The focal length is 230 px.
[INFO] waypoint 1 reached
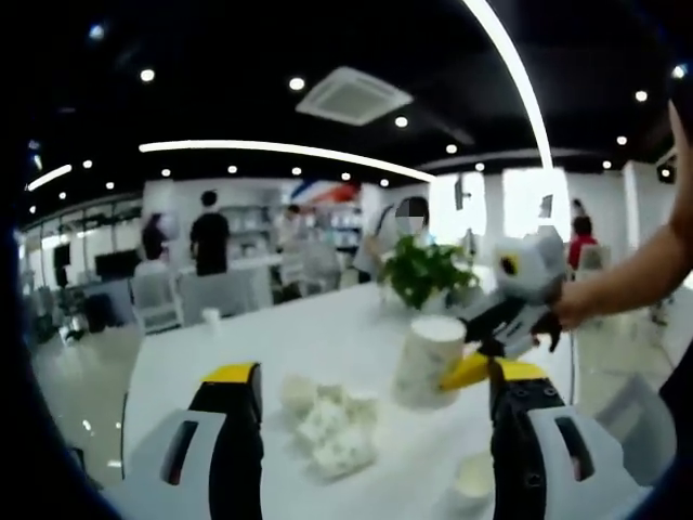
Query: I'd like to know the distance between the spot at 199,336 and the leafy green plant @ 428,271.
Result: 0.90 meters
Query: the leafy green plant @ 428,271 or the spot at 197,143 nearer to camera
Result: the leafy green plant @ 428,271
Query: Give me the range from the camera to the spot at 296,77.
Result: 1.56 meters
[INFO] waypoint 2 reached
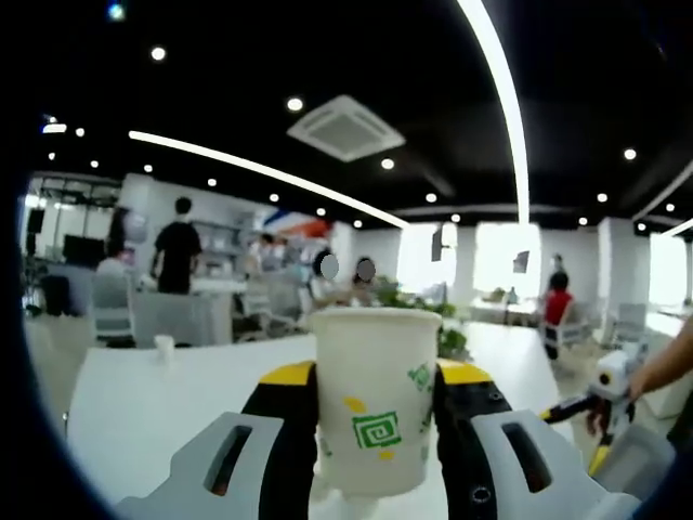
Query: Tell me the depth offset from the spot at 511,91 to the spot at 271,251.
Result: 3.99 meters
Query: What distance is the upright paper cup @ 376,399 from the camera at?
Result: 0.08 meters
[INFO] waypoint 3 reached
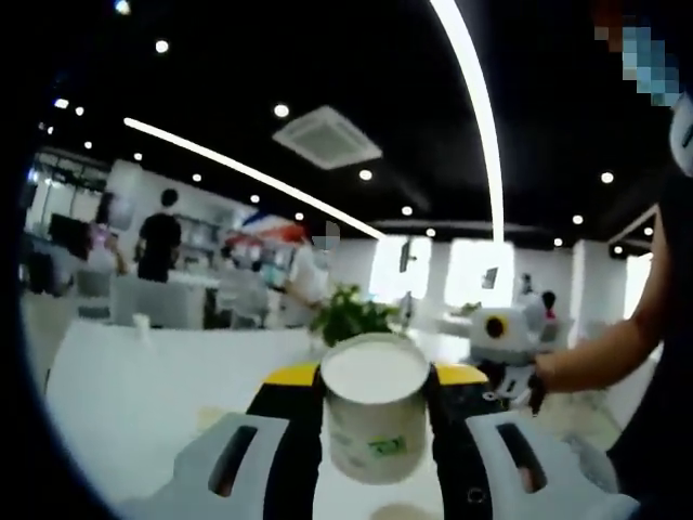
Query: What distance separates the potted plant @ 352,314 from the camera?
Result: 0.79 meters
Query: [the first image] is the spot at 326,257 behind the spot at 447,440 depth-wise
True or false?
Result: true
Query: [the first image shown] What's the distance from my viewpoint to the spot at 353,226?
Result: 6.33 meters
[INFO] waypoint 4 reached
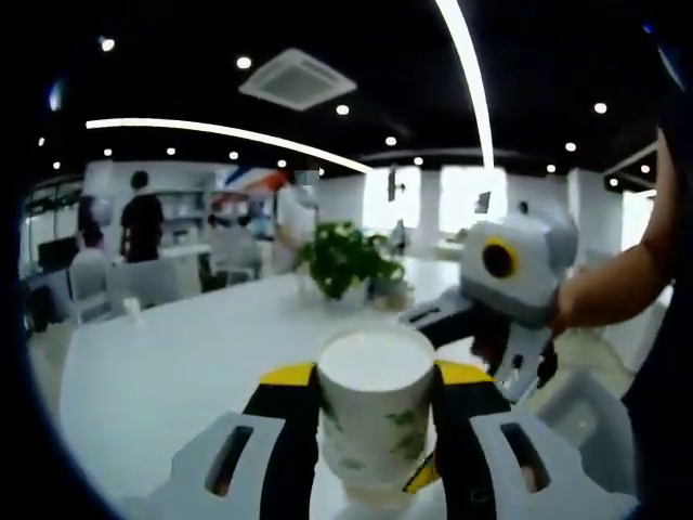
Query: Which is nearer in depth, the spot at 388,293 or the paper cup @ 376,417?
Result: the paper cup @ 376,417
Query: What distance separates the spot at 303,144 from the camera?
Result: 4.04 meters
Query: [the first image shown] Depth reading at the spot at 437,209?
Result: 6.17 meters
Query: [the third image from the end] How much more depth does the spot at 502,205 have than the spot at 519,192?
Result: 1.25 meters
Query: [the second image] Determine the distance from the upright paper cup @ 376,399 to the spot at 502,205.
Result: 5.05 meters
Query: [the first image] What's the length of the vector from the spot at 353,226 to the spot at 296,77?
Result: 4.83 meters
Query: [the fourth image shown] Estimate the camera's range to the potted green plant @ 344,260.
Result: 0.71 meters
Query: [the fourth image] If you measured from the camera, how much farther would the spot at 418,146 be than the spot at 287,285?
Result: 3.39 meters
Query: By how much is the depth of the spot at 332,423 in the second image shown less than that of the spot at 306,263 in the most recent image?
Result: 0.74 meters
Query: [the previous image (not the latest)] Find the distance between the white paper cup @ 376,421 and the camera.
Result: 0.08 meters
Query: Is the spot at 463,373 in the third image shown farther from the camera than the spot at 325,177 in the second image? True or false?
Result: false
